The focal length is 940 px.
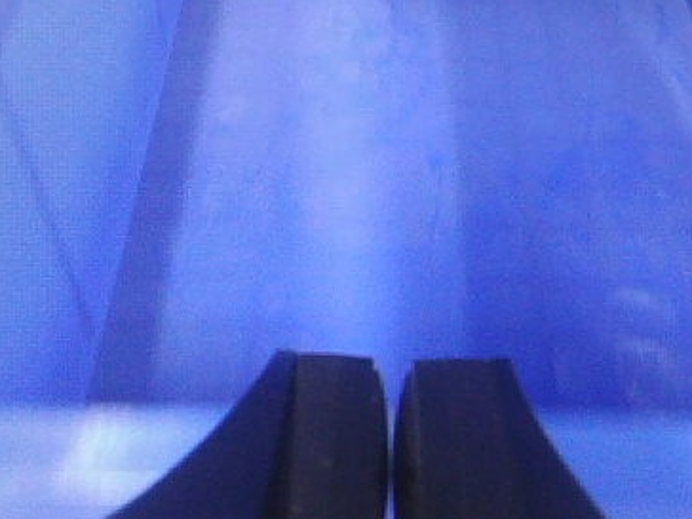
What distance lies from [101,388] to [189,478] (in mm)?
307

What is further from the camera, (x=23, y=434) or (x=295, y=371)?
(x=23, y=434)

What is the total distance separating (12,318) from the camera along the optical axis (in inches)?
11.83

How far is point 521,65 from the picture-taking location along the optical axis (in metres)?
0.527

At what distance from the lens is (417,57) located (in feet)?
1.728

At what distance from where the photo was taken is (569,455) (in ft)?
0.621

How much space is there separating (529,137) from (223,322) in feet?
0.635

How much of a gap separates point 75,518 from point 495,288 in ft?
0.891

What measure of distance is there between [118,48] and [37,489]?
0.275 metres

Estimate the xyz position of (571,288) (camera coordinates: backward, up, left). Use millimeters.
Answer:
(-428, -13, -102)

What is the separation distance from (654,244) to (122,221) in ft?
0.815

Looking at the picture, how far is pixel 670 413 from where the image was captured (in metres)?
0.387

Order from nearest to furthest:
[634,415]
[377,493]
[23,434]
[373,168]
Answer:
[377,493] → [23,434] → [634,415] → [373,168]

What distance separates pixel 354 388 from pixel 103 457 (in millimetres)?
94

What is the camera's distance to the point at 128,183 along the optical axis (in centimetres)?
43.9

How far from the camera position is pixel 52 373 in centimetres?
33.8

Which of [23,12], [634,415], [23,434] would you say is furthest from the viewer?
[634,415]

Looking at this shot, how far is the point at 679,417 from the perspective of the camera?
1.266 feet

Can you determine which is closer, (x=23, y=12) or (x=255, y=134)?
(x=23, y=12)

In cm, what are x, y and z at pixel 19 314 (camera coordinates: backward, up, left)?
(-30.6, -1.7, 10.4)

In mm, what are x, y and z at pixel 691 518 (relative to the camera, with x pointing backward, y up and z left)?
(-183, -49, -66)

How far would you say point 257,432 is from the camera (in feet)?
0.329

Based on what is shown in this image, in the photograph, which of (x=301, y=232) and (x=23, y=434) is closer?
(x=23, y=434)
